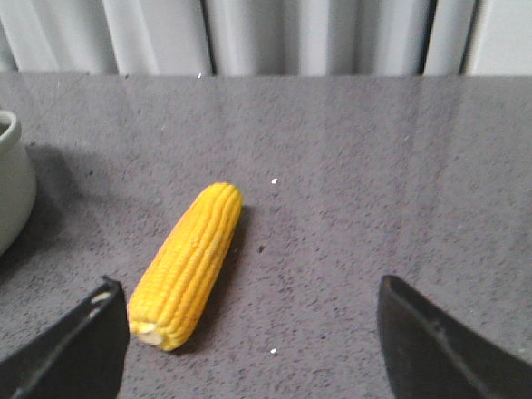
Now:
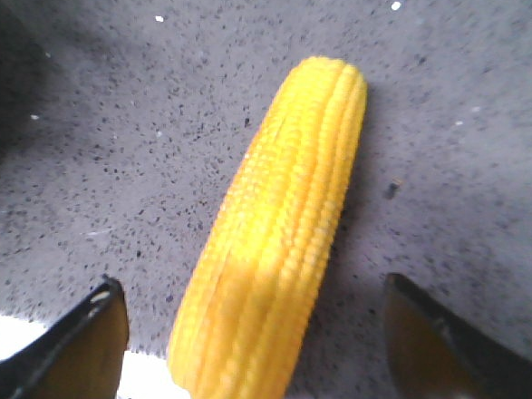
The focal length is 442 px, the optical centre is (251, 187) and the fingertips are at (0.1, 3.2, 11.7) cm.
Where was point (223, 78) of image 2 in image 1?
[170, 209]
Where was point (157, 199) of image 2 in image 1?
[126, 264]
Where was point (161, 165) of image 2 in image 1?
[131, 249]
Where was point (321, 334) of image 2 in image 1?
[220, 318]
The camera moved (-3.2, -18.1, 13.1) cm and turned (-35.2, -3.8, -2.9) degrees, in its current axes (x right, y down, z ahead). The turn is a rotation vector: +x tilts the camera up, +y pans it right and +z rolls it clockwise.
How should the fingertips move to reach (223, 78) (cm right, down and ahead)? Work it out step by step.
Same point in image 1: (170, 209)
Lens distortion: small
Corrected for the turn = (170, 209) rotated by (35.2, 3.8, 2.9) degrees = (196, -96)
Shift in y = -96 − 78 = -174 px
Pixels from centre = -96 − 187 = -283 px
Depth = (focal length × move down − pixels from centre × move ahead) / shift = (442 × (-18.1) − (-283) × 13.1) / (-174) = (-8000.2 − (-3707.3)) / (-174) = -4292.9 / (-174) = 24.7 cm
Right of the camera = (x − centre x) × depth / focal length = (223 − 251) × 24.7 / 442 = -1.6 cm
Down from the camera = (y − centre y) × depth / focal length = (78 − 187) × 24.7 / 442 = -6.1 cm
From the fingertips = (right, down, depth) − fingertips = (-1.6, -6.1, 24.7) − (0.1, 3.2, 11.7) = (-1.7, -9.3, 13.0) cm
Between the fingers? no
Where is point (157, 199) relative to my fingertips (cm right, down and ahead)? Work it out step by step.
Same point in image 1: (126, 264)
Lens distortion: small
Corrected for the turn = (126, 264) rotated by (35.2, 3.8, 2.9) degrees = (151, -28)
Shift in y = -28 − 199 = -227 px
Pixels from centre = -28 − 187 = -215 px
Depth = (focal length × move down − pixels from centre × move ahead) / shift = (442 × (-18.1) − (-215) × 13.1) / (-227) = (-8000.2 − (-2816.5)) / (-227) = -5183.7 / (-227) = 22.8 cm
Right of the camera = (x − centre x) × depth / focal length = (157 − 251) × 22.8 / 442 = -4.8 cm
Down from the camera = (y − centre y) × depth / focal length = (199 − 187) × 22.8 / 442 = 0.6 cm
From the fingertips = (right, down, depth) − fingertips = (-4.8, 0.6, 22.8) − (0.1, 3.2, 11.7) = (-4.9, -2.6, 11.1) cm
Between the fingers? no
